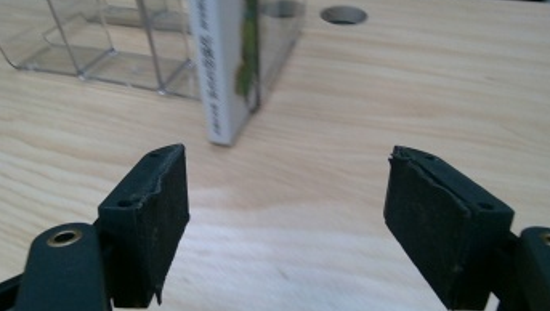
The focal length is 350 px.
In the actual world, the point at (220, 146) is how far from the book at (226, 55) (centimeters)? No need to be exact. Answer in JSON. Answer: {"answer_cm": 7}
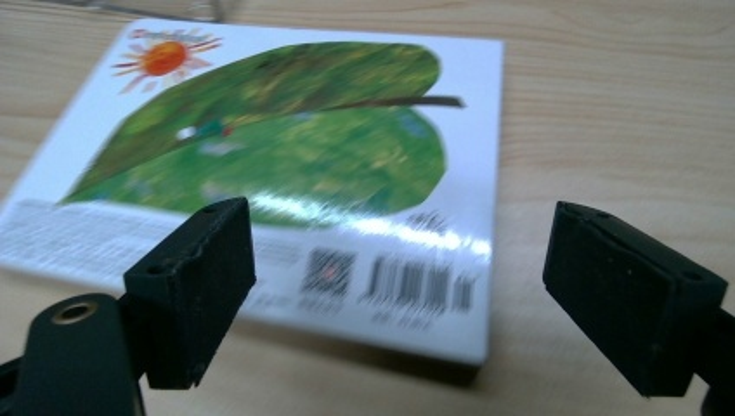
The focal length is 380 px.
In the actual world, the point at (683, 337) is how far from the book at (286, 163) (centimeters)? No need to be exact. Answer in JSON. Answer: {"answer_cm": 12}
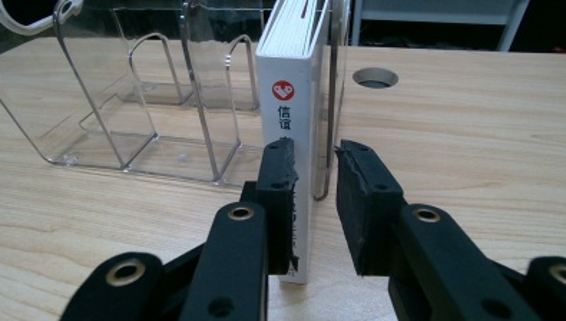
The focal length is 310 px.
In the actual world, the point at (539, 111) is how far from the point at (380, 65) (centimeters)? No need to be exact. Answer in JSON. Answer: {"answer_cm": 16}
